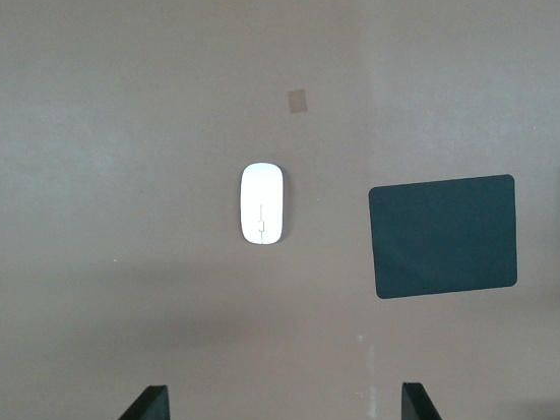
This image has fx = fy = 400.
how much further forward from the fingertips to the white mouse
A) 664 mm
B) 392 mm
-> B)
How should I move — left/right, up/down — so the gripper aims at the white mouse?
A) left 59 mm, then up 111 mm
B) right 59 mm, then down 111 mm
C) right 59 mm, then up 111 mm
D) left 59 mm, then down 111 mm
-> A)
